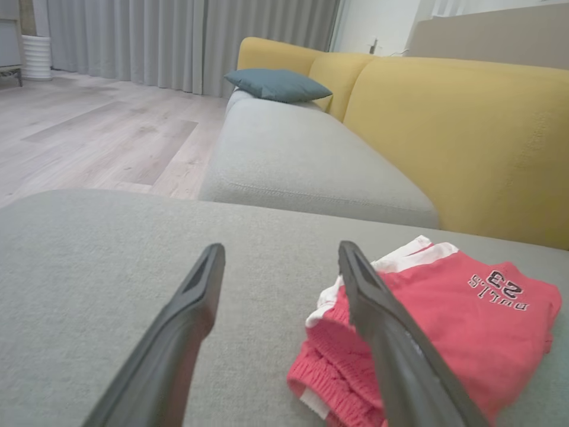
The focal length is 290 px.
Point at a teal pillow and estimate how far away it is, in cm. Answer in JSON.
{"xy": [275, 85], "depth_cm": 156.1}
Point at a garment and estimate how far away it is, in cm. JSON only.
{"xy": [483, 310], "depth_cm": 26.4}
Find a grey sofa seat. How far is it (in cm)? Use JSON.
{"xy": [291, 163], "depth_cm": 67.0}
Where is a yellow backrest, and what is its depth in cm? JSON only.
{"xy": [510, 137], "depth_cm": 57.5}
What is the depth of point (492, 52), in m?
1.03
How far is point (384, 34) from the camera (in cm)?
190.4
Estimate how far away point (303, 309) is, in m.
0.26
